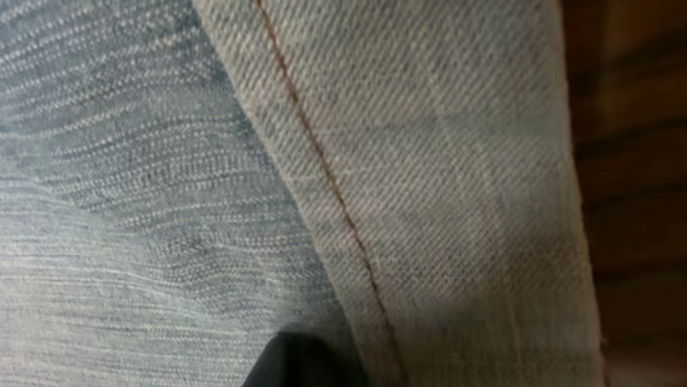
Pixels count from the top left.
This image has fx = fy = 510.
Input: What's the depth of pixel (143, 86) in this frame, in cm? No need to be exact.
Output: I'd say 9 centimetres.
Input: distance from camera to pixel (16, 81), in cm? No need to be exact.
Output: 9 centimetres from the camera.
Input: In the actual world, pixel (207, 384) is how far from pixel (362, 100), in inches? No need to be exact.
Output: Estimated: 3 inches.
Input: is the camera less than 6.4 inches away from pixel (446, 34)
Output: yes
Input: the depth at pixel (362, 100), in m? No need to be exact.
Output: About 0.07 metres.
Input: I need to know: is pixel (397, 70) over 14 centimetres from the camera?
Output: no
